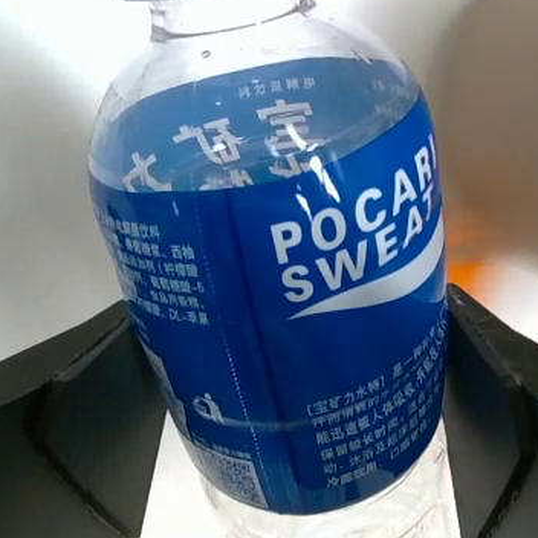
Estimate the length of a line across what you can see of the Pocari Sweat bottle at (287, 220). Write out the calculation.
Actual size ≈ 5.6 cm
Endpoints: (101, 224), (442, 217)
Size in pixels = √((442 − 101)² + (224 − 217)²) = 341 px
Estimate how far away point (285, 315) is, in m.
0.09
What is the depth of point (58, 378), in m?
0.08
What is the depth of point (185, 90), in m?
0.09
